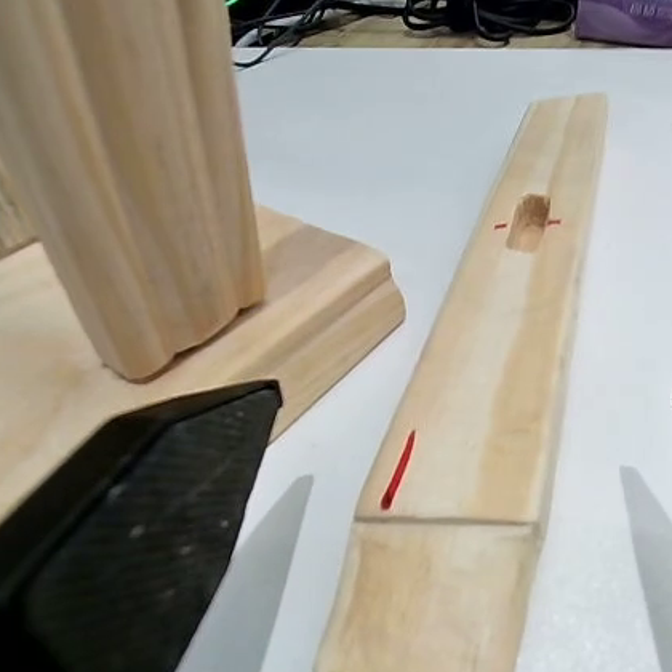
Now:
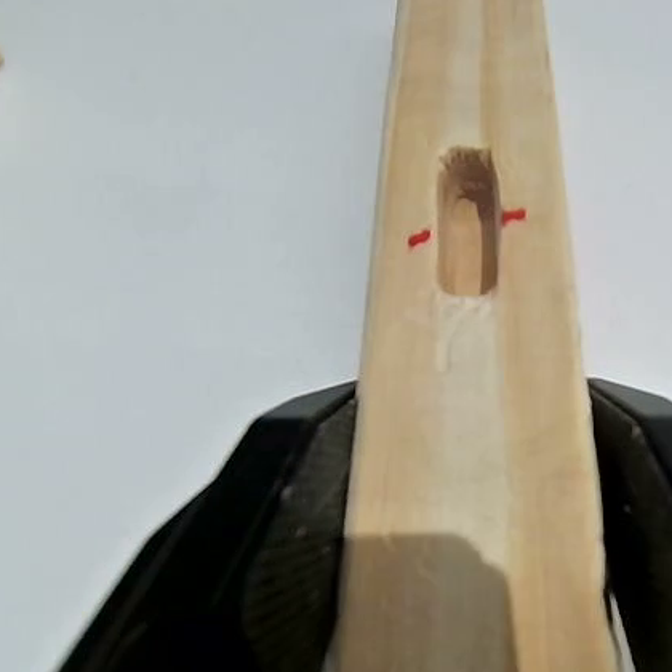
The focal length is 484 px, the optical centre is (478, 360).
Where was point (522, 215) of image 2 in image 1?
moved
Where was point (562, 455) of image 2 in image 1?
moved
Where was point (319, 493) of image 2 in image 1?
on the gripper
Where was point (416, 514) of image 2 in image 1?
moved
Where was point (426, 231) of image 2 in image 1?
moved
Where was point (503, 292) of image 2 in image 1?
moved
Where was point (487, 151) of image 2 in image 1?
moved
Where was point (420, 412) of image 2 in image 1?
moved
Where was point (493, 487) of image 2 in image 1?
moved
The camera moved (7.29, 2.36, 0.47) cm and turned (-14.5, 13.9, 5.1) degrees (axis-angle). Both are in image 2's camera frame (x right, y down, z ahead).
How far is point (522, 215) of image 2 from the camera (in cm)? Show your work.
Same point in image 1: it moved, so can't triangulate
Estimated depth ≈ 9.3 cm
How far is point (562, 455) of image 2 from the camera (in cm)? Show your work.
Same point in image 1: it moved, so can't triangulate
Estimated depth ≈ 7.4 cm
